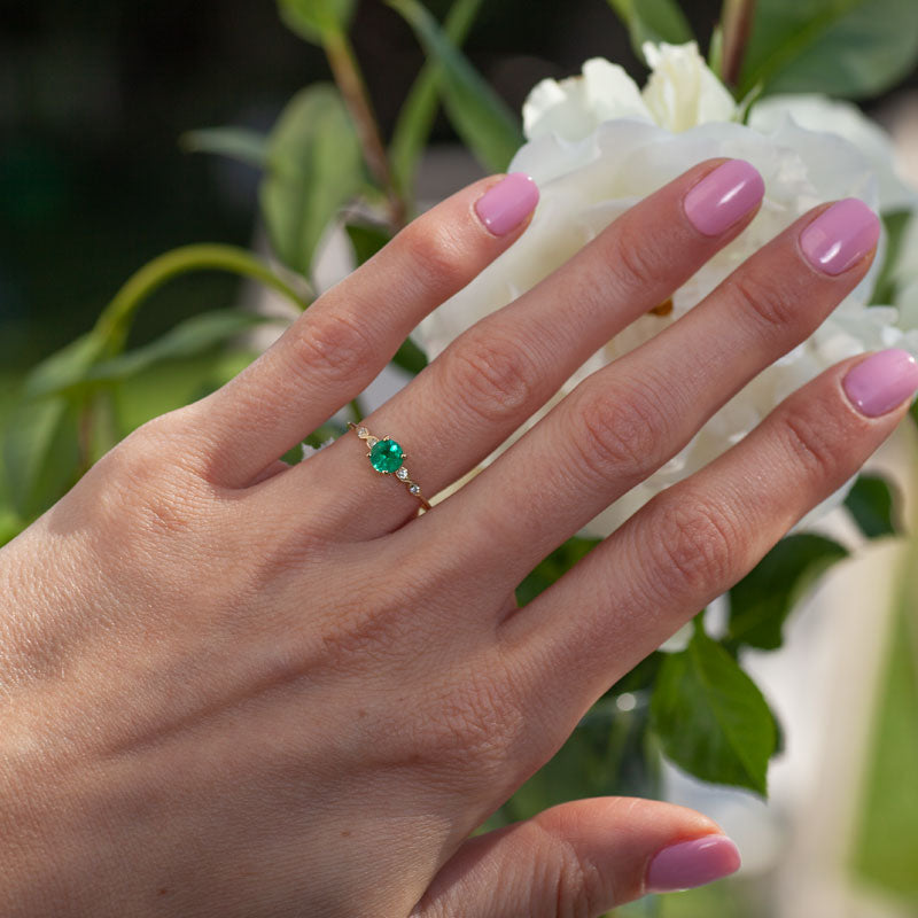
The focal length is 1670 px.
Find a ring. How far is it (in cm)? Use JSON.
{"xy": [389, 460], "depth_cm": 25.4}
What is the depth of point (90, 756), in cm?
25.2
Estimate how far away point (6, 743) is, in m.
0.25
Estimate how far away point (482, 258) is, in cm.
25.7
